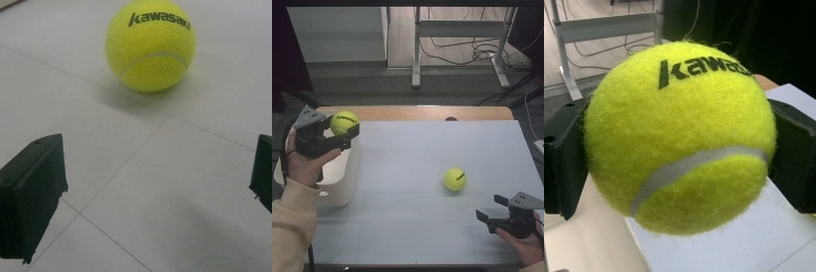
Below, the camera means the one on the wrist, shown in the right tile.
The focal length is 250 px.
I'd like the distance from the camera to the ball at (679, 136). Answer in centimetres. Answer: Estimated at 7.3cm.
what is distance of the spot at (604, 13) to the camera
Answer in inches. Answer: Close to 108.7in.
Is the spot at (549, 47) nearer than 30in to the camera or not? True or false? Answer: false
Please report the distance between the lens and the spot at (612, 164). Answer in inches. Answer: 3.2in or so.
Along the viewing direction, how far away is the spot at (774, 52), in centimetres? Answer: Around 150.2cm.
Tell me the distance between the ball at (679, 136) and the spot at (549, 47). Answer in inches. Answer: Roughly 98.8in.
